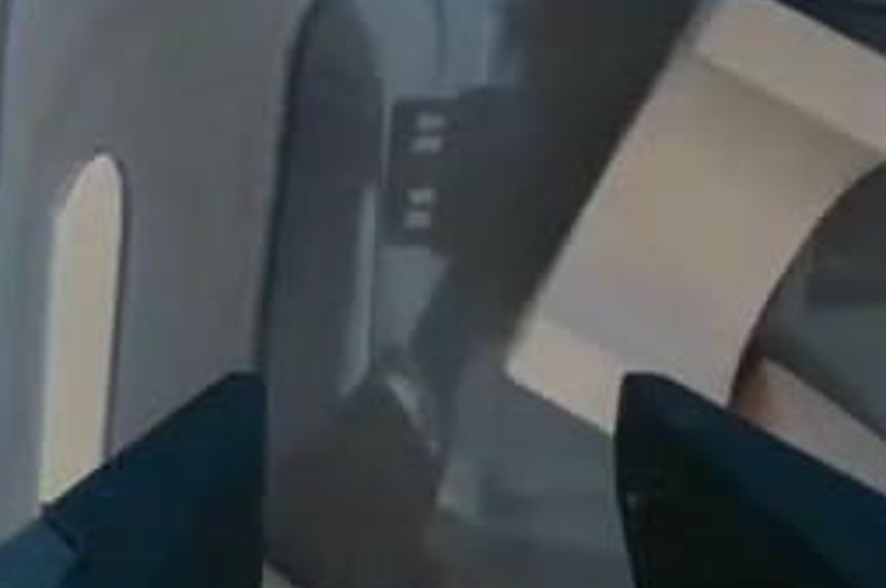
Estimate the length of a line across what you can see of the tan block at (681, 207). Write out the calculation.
Actual size ≈ 3.0 cm
Edges: (609, 165), (784, 268)
Size in the image = √((784 - 609)² + (268 - 165)²) = 203 px
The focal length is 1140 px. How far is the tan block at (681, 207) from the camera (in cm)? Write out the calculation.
Distance from the camera = focal length · actual size / size in the image = 1140 · 3.0 / 203 = 16.8 cm
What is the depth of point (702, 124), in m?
0.169
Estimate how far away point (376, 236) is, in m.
0.208
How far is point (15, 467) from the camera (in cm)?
22.3
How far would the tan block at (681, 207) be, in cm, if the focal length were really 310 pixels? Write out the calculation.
Distance from the camera = focal length · actual size / size in the image = 310 · 3.0 / 203 = 4.6 cm
